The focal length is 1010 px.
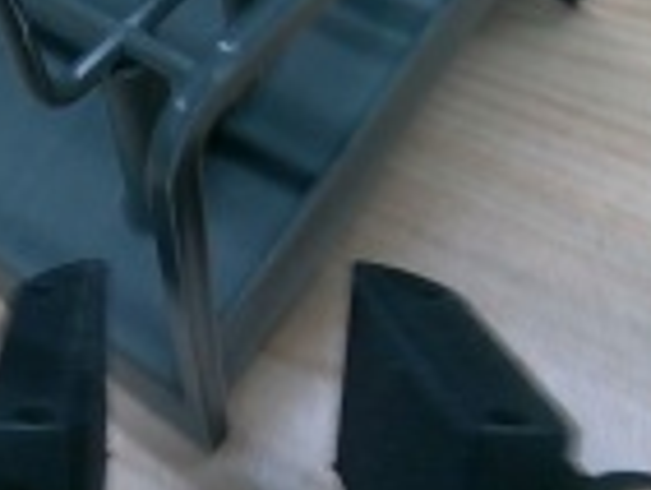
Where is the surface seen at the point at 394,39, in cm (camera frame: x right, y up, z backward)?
(0.7, 2.3, -12.1)

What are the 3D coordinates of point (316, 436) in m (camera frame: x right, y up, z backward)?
(-0.001, -0.024, -0.126)

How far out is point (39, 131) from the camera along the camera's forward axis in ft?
0.397

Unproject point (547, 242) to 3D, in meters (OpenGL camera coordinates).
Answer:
(0.029, 0.000, -0.142)

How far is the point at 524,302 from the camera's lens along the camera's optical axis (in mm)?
137

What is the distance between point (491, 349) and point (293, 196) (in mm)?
35

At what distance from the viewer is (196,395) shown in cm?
10.1

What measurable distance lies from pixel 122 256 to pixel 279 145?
0.022 metres

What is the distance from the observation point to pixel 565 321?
0.135 m

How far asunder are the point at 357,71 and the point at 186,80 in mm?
57

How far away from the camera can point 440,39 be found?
0.406 feet

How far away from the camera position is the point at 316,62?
12.1 cm

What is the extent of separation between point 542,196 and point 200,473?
0.201ft

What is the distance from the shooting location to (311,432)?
0.414 feet

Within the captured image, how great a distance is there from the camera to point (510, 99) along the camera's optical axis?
15.6 cm

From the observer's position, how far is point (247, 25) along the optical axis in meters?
0.067

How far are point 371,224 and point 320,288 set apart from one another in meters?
0.013

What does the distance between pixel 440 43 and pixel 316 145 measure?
0.066ft
